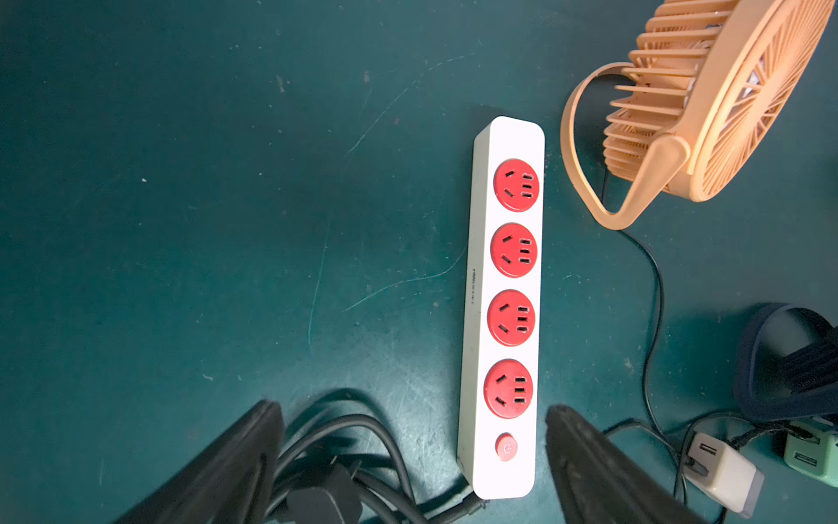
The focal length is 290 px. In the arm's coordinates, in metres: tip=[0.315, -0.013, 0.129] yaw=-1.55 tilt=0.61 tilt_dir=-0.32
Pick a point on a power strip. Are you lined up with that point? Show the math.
Power strip: pixel (499, 388)
Where the gripper would land, going straight down: (378, 347)
Gap right in the image: about 0.076 m
Gap up in the image: about -0.022 m
Image right, in the arm's axes = (cos(yaw), sin(yaw)) = (cos(-1.55), sin(-1.55)) = (0.021, -1.000)
Image up, in the arm's axes = (-sin(yaw), cos(yaw)) = (1.000, 0.021)
Move = gap right * image right + gap up * image up = 0.076 * (0.021, -1.000) + (-0.022) * (1.000, 0.021) = (-0.020, -0.076) m
New position = tip + move = (0.315, -0.013) + (-0.020, -0.076) = (0.295, -0.089) m
Distance to move = sqrt((-0.020)^2 + (-0.076)^2) = 0.079 m
Lined up (within 0.02 m)? 0.079 >= 0.02, so no
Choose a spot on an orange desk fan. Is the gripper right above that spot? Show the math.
Orange desk fan: pixel (720, 57)
Where the gripper would land, going straight down: (378, 347)
Gap right in the image: about 0.165 m
Gap up in the image: about 0.150 m
Image right, in the arm's axes = (cos(yaw), sin(yaw)) = (cos(-1.55), sin(-1.55)) = (0.021, -1.000)
Image up, in the arm's axes = (-sin(yaw), cos(yaw)) = (1.000, 0.021)
Move = gap right * image right + gap up * image up = 0.165 * (0.021, -1.000) + 0.150 * (1.000, 0.021) = (0.153, -0.162) m
New position = tip + move = (0.315, -0.013) + (0.153, -0.162) = (0.468, -0.175) m
Distance to move = sqrt(0.153^2 + (-0.162)^2) = 0.223 m
Lined up (within 0.02 m)? 0.223 >= 0.02, so no
